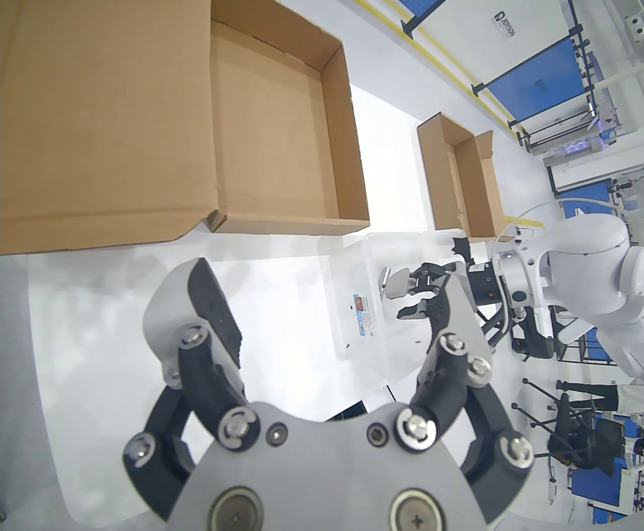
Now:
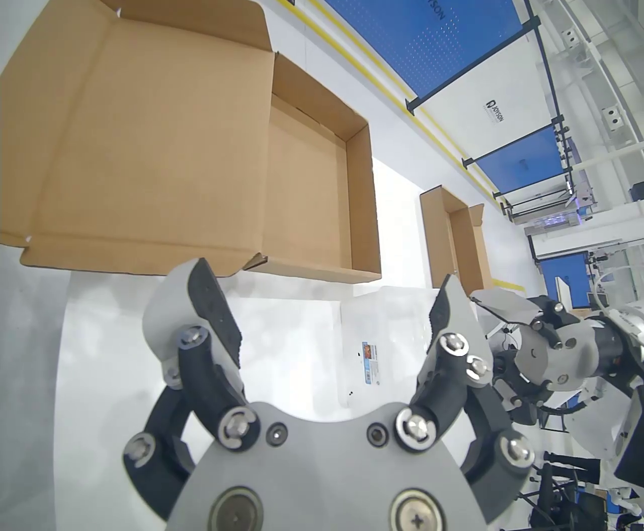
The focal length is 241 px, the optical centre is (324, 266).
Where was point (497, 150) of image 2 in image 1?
[511, 71]
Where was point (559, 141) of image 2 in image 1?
[579, 56]
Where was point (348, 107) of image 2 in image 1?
[315, 26]
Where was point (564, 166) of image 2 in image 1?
[585, 84]
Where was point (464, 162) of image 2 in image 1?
[474, 88]
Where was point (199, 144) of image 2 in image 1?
[132, 94]
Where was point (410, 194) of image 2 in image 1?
[406, 127]
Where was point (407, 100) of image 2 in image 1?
[403, 21]
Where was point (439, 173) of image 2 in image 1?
[447, 104]
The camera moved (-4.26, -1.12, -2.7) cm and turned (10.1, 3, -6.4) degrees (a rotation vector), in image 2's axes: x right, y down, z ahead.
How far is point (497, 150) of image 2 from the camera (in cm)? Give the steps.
Match in image 1: (511, 71)
Lens distortion: too large to triangulate
Depth: about 364.0 cm
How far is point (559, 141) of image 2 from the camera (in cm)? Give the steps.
Match in image 1: (579, 56)
Lens distortion: too large to triangulate
Depth: about 334.4 cm
